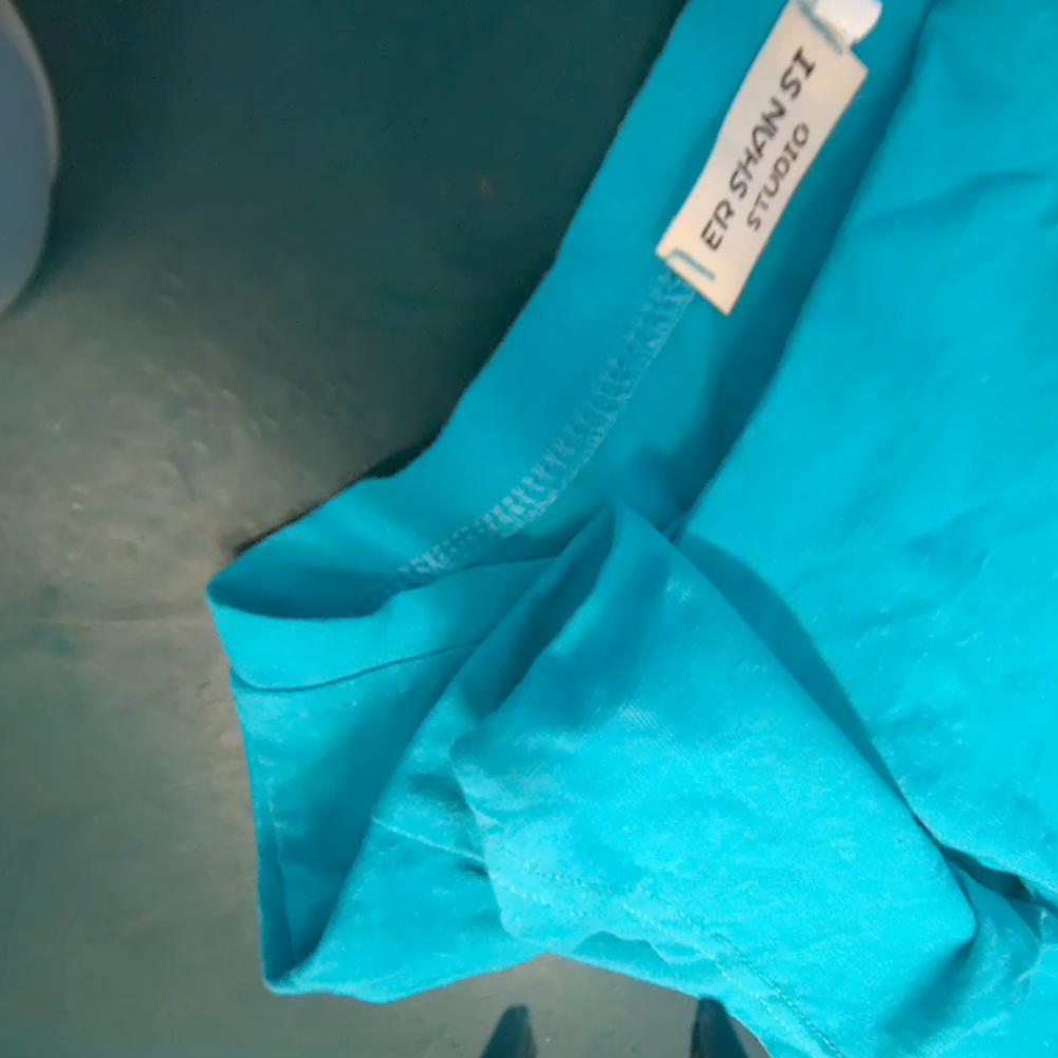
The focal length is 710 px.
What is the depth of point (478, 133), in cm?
10.5
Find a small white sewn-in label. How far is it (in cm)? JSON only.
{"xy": [803, 79], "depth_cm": 10.8}
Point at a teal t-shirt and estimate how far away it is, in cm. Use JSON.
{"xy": [978, 658], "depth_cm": 15.2}
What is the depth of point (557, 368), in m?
0.116
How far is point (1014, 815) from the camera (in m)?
0.168
